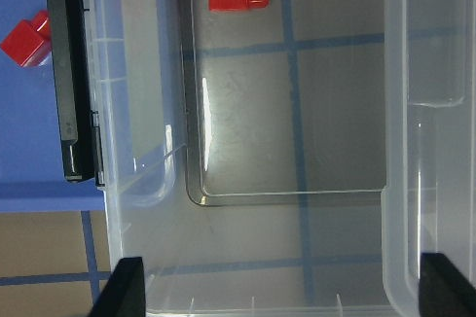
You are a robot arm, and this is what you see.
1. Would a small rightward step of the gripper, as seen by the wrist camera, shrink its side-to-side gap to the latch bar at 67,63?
no
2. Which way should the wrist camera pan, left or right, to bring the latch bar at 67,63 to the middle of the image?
left
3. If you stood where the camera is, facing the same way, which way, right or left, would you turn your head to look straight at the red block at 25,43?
left
